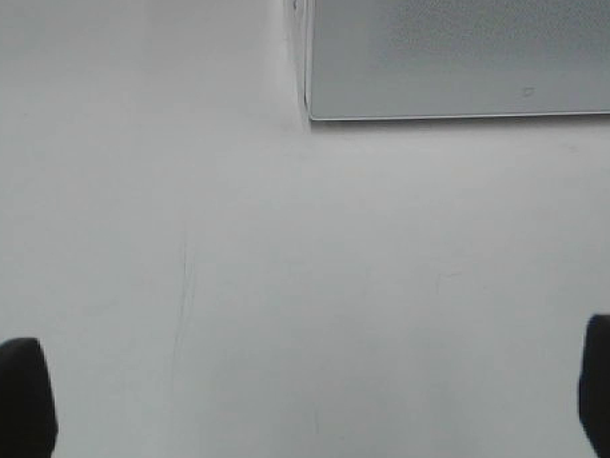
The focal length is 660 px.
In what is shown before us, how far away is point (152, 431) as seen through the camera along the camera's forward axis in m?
0.372

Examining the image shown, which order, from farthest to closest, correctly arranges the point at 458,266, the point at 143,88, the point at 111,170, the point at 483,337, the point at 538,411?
1. the point at 143,88
2. the point at 111,170
3. the point at 458,266
4. the point at 483,337
5. the point at 538,411

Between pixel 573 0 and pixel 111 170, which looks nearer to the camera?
pixel 573 0

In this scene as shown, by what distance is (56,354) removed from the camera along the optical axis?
1.327 feet

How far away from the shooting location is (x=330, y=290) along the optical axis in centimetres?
43.2

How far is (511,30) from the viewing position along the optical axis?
1.536ft

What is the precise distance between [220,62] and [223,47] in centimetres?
2.2

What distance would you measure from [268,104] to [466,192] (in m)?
0.184

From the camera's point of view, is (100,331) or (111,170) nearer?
(100,331)

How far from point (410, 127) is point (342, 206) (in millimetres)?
104

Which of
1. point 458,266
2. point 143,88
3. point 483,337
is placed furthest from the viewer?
point 143,88

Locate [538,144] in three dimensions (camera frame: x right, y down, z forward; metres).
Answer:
(0.185, -0.067, 0.519)

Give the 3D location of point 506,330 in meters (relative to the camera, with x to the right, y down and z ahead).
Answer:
(0.126, 0.063, 0.411)

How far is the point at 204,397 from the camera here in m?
0.385

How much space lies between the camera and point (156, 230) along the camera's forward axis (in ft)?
1.535

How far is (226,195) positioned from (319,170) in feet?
0.244

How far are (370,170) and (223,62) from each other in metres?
0.189

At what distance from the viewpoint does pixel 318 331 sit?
412 millimetres

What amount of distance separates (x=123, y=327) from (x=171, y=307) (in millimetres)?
31

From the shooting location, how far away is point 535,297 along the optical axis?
42.6cm

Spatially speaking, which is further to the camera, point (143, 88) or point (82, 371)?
point (143, 88)

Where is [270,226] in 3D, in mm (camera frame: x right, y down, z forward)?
(-25, -2, 469)

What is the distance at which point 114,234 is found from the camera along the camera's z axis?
1.528 feet
